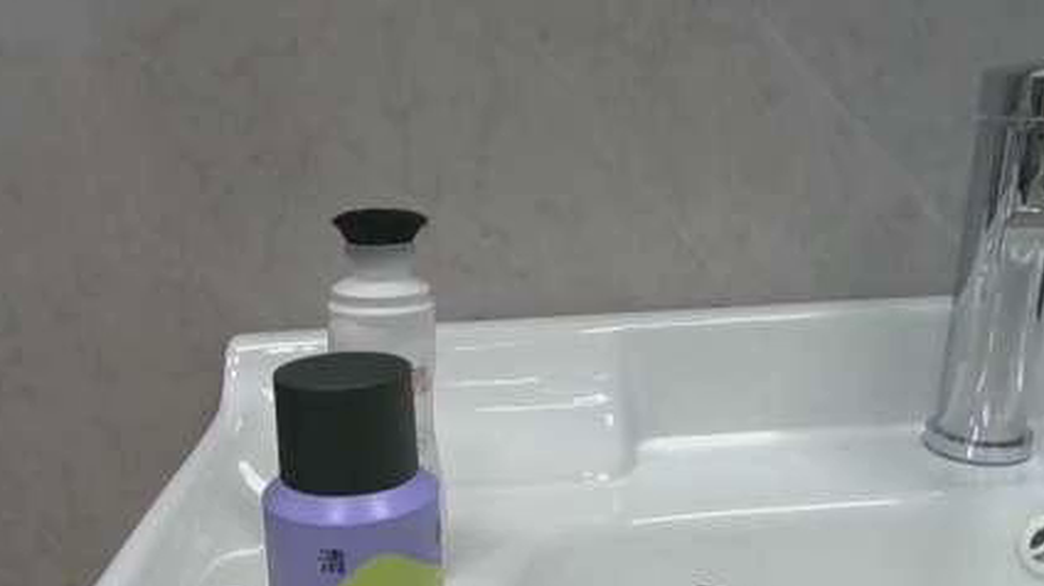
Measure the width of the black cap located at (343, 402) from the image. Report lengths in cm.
approximately 3.0 cm
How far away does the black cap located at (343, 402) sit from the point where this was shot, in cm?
approximately 20.8 cm
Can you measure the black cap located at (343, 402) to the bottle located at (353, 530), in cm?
approximately 2.8 cm
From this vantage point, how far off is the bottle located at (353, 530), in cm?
approximately 20.6 cm
